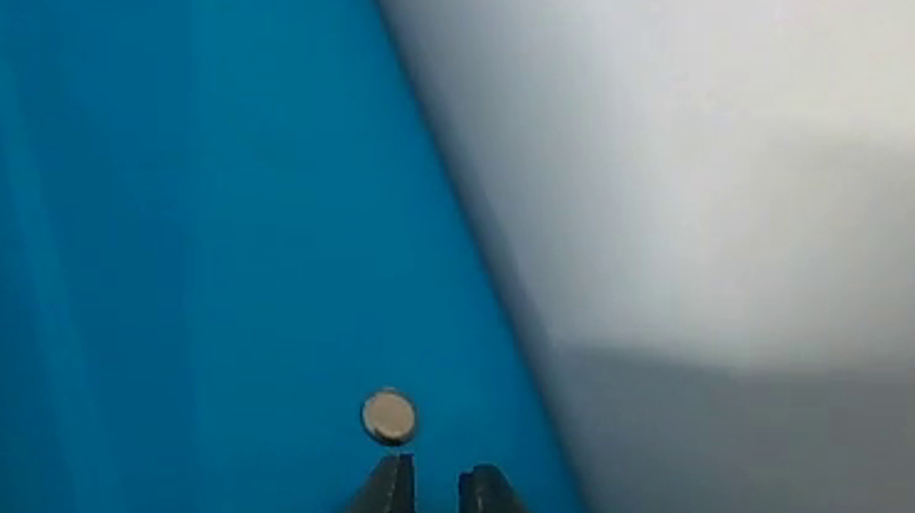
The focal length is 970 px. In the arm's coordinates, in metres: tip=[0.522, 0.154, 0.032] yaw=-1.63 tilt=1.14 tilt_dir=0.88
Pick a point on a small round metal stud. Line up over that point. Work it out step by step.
Small round metal stud: at (388, 418)
Spot straight below the gripper: (531, 456)
Error right in the picture ≈ -0.002 m
Error up in the picture ≈ 0.012 m
Picture right, in the arm's axes = (cos(yaw), sin(yaw)) = (cos(-1.63), sin(-1.63)) = (-0.059, -0.998)
Picture up, in the arm's axes = (-sin(yaw), cos(yaw)) = (0.998, -0.059)
Move = error right × picture right + error up × picture up = -0.002 × (-0.059, -0.998) + 0.012 × (0.998, -0.059) = (0.012, 0.001) m
New position = tip + move = (0.522, 0.154) + (0.012, 0.001) = (0.534, 0.155) m
Distance to move = √(0.012² + 0.001²) = 0.012 m
Lined up before moving (within 0.02 m)? 0.012 < 0.02, so yes
